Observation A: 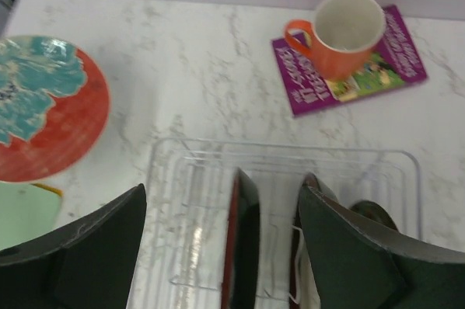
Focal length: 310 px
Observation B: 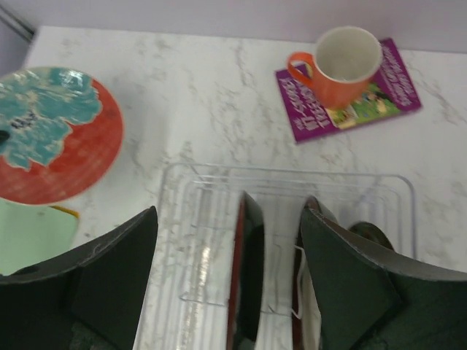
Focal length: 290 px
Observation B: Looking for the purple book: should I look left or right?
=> right
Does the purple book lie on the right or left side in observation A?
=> right
